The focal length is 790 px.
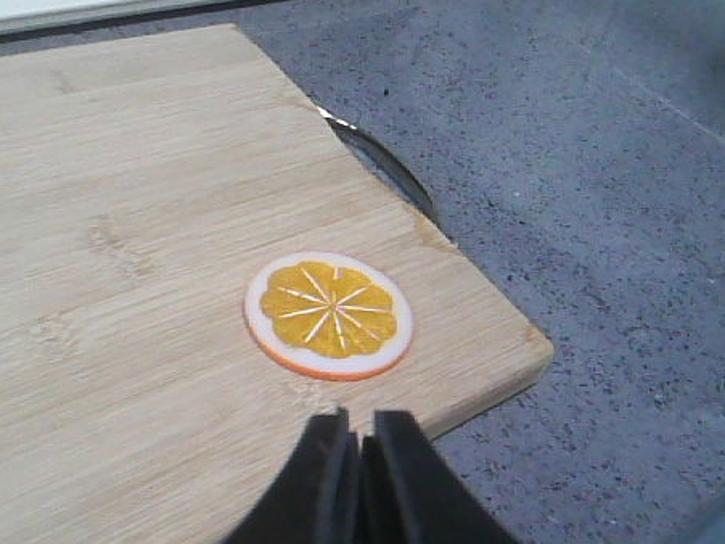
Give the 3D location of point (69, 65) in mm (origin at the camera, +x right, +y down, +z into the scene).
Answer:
(-130, -92, 354)

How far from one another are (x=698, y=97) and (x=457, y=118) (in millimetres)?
166

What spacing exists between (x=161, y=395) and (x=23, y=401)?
0.040 m

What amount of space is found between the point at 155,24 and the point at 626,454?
31.3 cm

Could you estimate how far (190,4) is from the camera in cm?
42.9

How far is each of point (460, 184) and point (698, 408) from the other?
0.142 metres

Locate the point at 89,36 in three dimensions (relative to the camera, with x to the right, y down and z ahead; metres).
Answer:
(-0.137, -0.118, 0.398)

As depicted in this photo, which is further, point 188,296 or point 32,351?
point 188,296

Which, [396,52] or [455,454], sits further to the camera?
[396,52]

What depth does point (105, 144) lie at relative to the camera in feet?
1.053

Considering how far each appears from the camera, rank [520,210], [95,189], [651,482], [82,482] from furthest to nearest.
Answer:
[520,210], [95,189], [651,482], [82,482]

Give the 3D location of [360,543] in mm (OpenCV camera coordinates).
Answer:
(0, 38, 111)

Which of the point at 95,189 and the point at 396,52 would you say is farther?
the point at 396,52

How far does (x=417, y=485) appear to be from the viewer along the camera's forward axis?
0.096 metres

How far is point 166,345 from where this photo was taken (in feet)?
0.844

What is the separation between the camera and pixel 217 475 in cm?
22.9

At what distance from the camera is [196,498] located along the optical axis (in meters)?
0.223

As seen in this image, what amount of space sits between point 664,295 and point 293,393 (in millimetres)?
177

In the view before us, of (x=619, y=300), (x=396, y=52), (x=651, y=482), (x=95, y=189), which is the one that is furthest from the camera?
(x=396, y=52)

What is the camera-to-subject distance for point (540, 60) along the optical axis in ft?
1.543

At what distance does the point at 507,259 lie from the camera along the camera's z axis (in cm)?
33.6

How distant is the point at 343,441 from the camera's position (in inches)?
4.32

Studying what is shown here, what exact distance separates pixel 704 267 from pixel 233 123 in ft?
0.722
